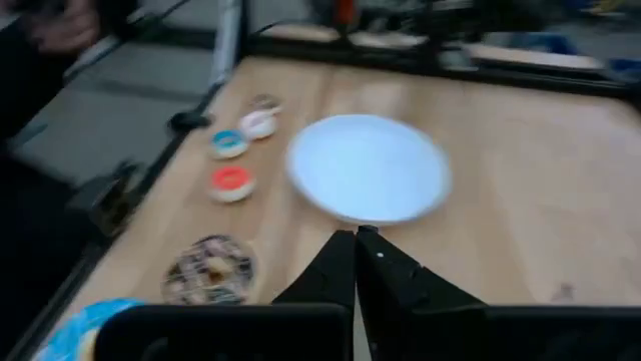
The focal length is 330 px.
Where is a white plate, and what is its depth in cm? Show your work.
Position in the image: (370, 167)
Endpoints: (288, 169), (449, 169)
Span in the image = 449 - 288 = 161 px
Real span ≈ 19.3 cm
Distance from the camera = focal length × real span / span in the image = 330 × 19.3 / 161 = 39.6 cm
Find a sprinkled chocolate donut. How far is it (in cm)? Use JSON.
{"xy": [209, 270], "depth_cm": 28.1}
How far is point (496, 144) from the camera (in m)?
0.47
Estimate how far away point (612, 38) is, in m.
2.69
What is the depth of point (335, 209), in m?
0.35
